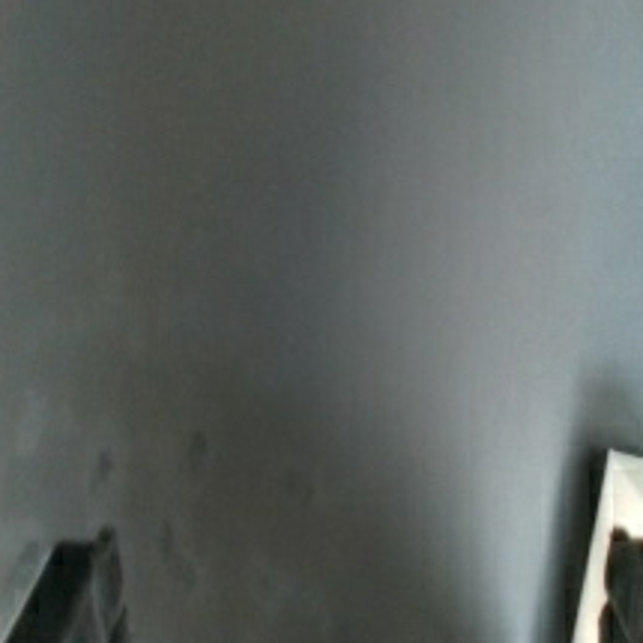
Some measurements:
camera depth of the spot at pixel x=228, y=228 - 18.0 cm
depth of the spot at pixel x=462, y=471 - 19.5 cm
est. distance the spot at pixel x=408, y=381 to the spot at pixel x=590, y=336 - 7.2 cm
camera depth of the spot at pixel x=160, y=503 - 19.9 cm
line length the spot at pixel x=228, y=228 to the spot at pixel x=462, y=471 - 10.9 cm
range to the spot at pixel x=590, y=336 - 18.5 cm
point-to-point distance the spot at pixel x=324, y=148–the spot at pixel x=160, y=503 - 10.7 cm
